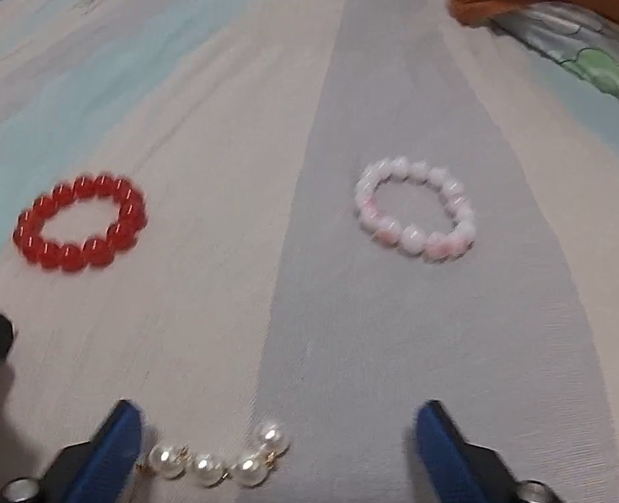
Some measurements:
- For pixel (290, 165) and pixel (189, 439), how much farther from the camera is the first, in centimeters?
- about 11.3 cm
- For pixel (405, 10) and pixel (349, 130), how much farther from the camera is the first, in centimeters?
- about 31.5 cm
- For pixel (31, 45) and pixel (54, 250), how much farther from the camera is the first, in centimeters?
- about 34.8 cm
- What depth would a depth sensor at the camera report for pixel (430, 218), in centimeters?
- about 20.5 cm
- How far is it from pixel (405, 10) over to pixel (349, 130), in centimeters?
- about 46.8 cm
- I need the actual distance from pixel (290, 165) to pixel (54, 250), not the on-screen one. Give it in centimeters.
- about 13.5 cm
